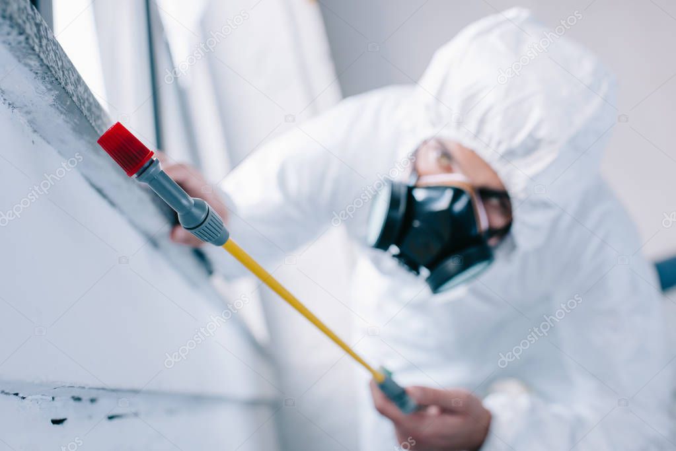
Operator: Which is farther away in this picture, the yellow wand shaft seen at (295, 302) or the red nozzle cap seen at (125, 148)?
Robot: yellow wand shaft
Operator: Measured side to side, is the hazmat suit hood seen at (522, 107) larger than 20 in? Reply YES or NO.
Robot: NO
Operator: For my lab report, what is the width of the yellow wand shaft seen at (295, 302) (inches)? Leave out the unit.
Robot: 0.3
